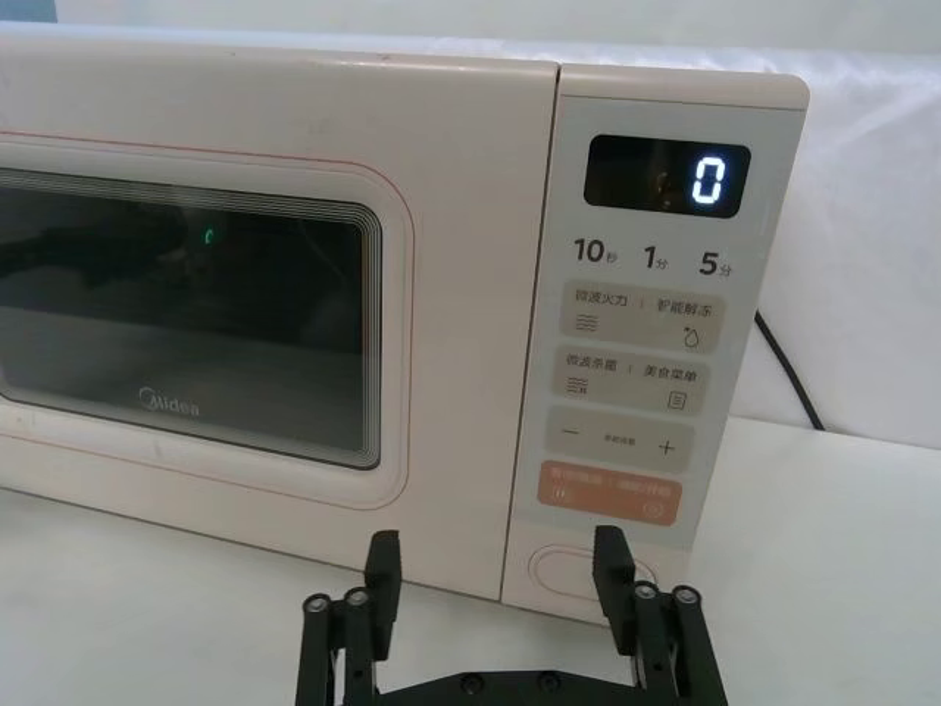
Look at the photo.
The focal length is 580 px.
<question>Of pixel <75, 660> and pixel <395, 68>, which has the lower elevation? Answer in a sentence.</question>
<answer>Pixel <75, 660> is lower.</answer>
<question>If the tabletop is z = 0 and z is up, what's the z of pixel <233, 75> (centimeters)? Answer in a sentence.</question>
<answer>Its height is 24.5 centimetres.</answer>
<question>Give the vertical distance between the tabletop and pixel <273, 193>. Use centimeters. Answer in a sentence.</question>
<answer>Its height is 20.2 centimetres.</answer>
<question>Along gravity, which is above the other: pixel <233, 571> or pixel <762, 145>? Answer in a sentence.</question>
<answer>Pixel <762, 145> is higher.</answer>
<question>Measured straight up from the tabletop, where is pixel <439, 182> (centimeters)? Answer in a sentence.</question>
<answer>Its height is 21.3 centimetres.</answer>
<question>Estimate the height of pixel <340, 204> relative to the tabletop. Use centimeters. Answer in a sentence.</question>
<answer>Its height is 20.0 centimetres.</answer>
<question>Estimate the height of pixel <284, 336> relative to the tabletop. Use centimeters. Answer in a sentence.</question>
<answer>Its height is 13.8 centimetres.</answer>
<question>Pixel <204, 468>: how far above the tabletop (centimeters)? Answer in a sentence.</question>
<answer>Its height is 5.8 centimetres.</answer>
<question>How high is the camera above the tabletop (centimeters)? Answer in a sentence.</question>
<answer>It's 23.9 centimetres up.</answer>
